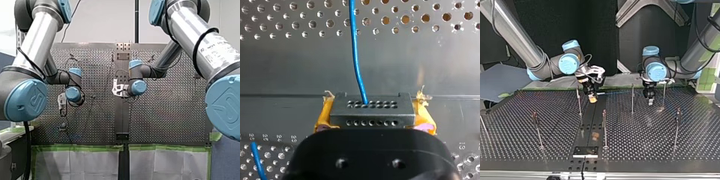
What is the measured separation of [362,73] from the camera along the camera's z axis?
0.884 ft

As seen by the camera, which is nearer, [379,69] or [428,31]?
[428,31]

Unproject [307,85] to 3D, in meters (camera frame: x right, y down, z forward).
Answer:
(-0.067, -0.005, 0.290)

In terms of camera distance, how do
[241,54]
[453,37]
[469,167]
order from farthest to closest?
[241,54] → [469,167] → [453,37]

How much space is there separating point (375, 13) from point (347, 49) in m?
0.051

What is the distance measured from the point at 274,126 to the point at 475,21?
27.5 centimetres

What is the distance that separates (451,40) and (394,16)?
0.216 feet

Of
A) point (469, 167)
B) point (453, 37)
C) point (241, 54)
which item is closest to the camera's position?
point (453, 37)

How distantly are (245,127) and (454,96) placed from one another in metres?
0.280

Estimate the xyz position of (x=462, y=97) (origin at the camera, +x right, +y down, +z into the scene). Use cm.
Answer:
(11.4, 0.9, 24.6)

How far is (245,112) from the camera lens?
32.0 cm

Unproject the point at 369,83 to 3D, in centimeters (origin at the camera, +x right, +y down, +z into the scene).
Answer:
(1.1, -0.8, 27.0)

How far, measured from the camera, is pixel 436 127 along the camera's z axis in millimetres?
260

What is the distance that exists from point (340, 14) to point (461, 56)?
0.142m

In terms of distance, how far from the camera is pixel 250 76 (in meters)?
0.307

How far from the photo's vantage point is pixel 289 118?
1.003ft

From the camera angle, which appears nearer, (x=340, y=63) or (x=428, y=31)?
(x=428, y=31)

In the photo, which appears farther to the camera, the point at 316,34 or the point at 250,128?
the point at 250,128

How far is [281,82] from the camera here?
11.72 inches

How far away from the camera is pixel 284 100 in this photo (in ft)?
0.991

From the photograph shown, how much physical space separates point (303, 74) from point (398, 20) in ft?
0.436

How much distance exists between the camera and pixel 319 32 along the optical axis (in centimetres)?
27.3

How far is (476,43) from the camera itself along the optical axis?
23.1 cm
